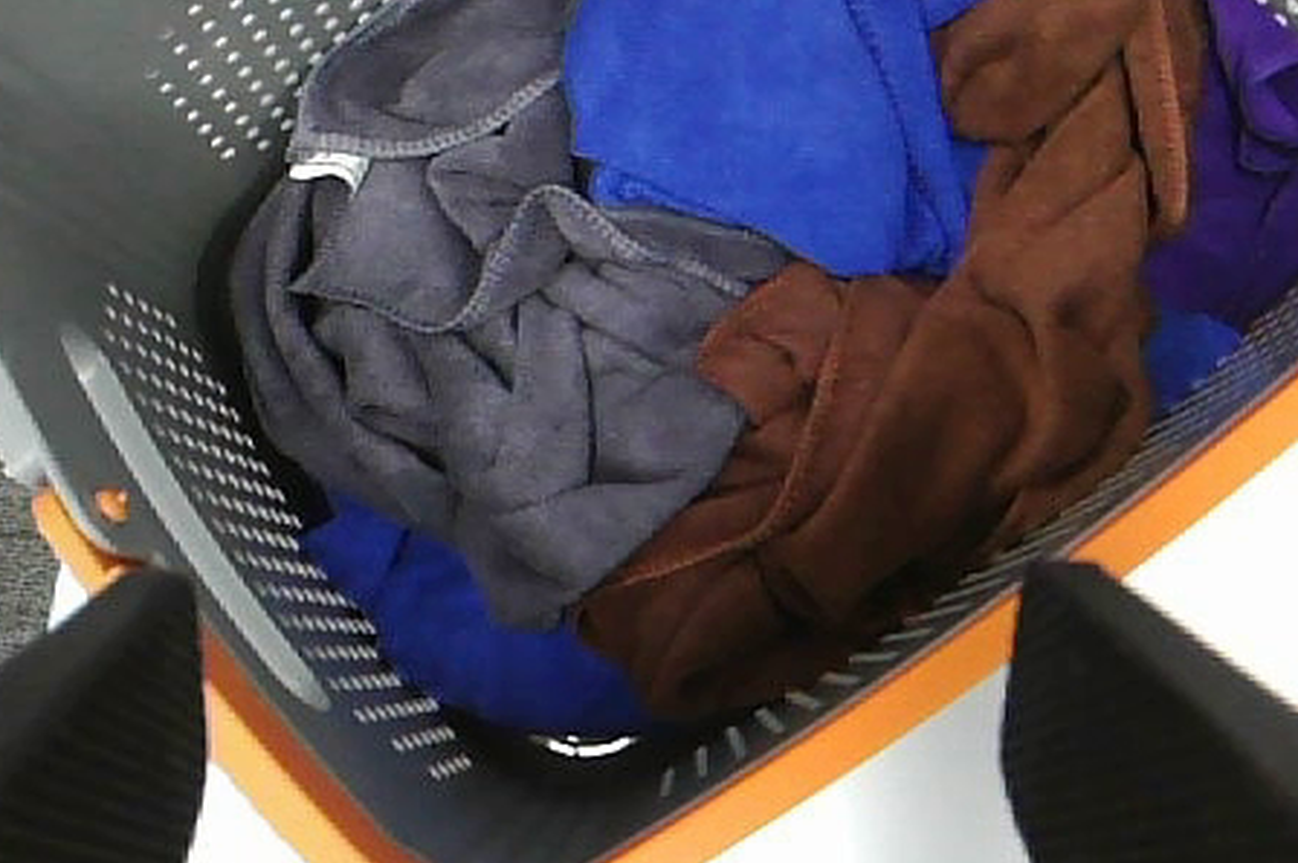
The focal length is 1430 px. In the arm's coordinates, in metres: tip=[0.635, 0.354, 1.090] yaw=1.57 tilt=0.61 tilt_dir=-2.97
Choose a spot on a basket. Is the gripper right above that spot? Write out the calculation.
Basket: at (79, 88)
Spot straight below the gripper: (692, 649)
Offset right in the picture ≈ -0.162 m
Offset up in the picture ≈ 0.145 m
Picture right, in the arm's axes = (cos(yaw), sin(yaw)) = (cos(1.57), sin(1.57)) = (0.001, 1.000)
Picture up, in the arm's axes = (-sin(yaw), cos(yaw)) = (-1.000, 0.001)
Move = offset right * picture right + offset up * picture up = -0.162 * (0.001, 1.000) + 0.145 * (-1.000, 0.001) = (-0.145, -0.162) m
Target = tip + move = (0.635, 0.354) + (-0.145, -0.162) = (0.490, 0.192) m
Length of the move = sqrt((-0.145)^2 + (-0.162)^2) = 0.217 m
Lined up (within 0.02 m)? 0.217 >= 0.02, so no
